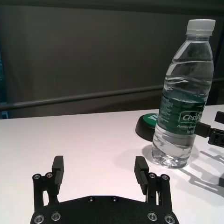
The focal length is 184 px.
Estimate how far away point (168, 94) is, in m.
0.279
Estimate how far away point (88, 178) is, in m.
0.293
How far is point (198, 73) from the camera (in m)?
0.252
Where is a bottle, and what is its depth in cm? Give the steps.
Position in the image: (182, 98)
Edges: (166, 167), (203, 19)
Apparent size = √((203 - 166)² + (167 - 19)²) = 153 px
True size ≈ 23.4 cm
Distance from the camera = focal length × true size / apparent size = 184 × 23.4 / 153 = 28.1 cm
